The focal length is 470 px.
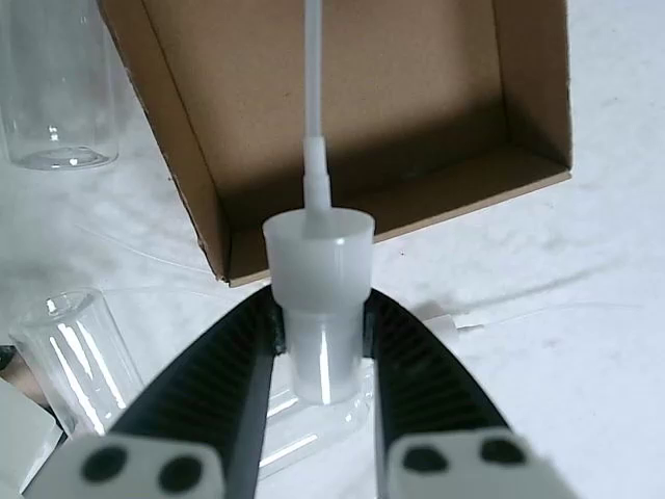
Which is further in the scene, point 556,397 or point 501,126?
point 556,397

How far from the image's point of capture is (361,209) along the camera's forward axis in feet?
0.723

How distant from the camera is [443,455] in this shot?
0.075 meters

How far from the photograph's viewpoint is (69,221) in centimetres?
22.4

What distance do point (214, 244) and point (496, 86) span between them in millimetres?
159

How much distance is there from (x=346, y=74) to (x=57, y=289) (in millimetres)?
177

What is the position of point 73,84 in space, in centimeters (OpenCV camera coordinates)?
(-11.8, -7.2, 20.5)

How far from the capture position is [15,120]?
0.673ft

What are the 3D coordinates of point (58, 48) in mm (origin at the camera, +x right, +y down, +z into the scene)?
(-121, -86, 200)

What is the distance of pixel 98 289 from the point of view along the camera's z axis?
9.35 inches

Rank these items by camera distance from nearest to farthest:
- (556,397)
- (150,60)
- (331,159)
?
1. (150,60)
2. (331,159)
3. (556,397)

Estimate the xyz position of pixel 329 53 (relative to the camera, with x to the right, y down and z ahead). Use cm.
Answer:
(-0.6, -9.1, 21.8)

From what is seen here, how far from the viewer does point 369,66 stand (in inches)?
8.78

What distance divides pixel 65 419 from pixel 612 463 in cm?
36.9

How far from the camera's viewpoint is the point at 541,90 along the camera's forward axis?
198 mm

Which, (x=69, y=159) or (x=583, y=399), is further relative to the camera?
(x=583, y=399)

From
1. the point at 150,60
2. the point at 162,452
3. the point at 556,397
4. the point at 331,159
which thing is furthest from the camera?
the point at 556,397

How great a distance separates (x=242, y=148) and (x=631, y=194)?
224 millimetres

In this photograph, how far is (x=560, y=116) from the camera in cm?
18.9

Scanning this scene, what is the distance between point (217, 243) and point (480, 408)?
131mm

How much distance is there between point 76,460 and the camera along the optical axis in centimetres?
7.2

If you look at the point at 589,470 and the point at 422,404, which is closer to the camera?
the point at 422,404

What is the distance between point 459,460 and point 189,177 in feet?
0.479
